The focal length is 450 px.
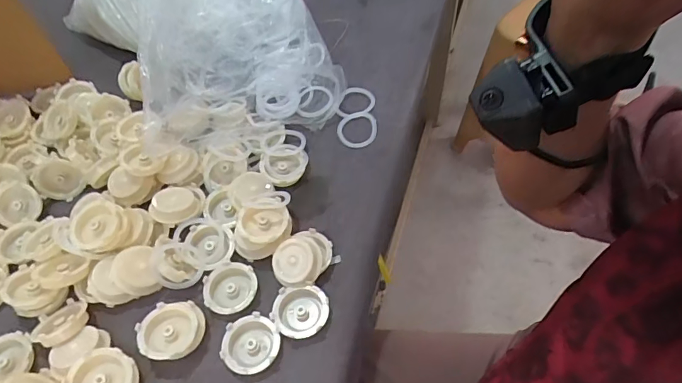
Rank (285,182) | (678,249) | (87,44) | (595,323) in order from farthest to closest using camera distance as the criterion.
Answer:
(87,44), (285,182), (595,323), (678,249)

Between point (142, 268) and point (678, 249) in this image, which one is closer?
point (678, 249)

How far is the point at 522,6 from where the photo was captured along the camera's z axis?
111.5 cm

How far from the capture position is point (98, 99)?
654 millimetres

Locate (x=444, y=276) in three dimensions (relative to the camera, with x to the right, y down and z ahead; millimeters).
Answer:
(310, 254, 1343)

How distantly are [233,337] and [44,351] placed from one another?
0.199 meters

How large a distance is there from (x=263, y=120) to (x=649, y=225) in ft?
1.585

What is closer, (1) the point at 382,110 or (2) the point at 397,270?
(1) the point at 382,110

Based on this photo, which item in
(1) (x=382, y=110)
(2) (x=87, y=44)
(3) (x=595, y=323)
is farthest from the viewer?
(2) (x=87, y=44)

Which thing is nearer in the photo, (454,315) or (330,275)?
(330,275)

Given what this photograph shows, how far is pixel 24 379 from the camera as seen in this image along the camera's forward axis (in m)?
0.432

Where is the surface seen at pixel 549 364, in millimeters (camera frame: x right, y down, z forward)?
(143, 119, 309)

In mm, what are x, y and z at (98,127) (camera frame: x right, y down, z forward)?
(-337, -89, 624)

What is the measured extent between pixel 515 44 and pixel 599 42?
3.199 ft

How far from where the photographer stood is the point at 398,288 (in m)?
1.283

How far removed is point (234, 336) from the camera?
47.0 centimetres

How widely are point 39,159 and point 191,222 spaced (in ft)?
0.800

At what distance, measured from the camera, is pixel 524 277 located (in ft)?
3.999

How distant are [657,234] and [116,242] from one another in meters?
0.504

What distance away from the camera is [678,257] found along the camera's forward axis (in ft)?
0.824

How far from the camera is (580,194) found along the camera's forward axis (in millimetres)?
348

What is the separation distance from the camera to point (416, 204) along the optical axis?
1.274 m

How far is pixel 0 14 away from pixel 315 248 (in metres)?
0.561
